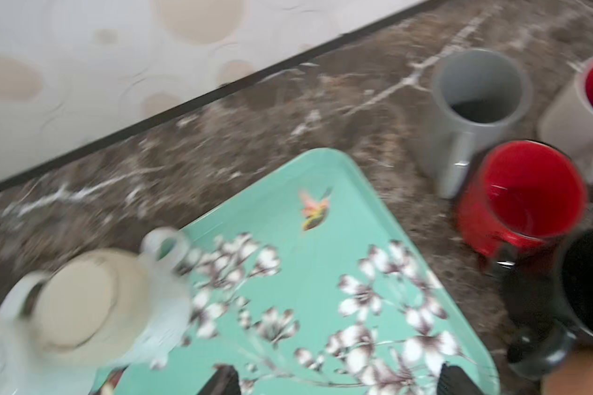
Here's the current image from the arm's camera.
Q: Suppose the lens faces south horizontally: is the black mug more to the east or west of the image centre?
A: west
Q: If a perception system reported the black mug's side relative to the gripper in the camera view with left and right swapped by a bug, which side would it report, right or left?
A: left
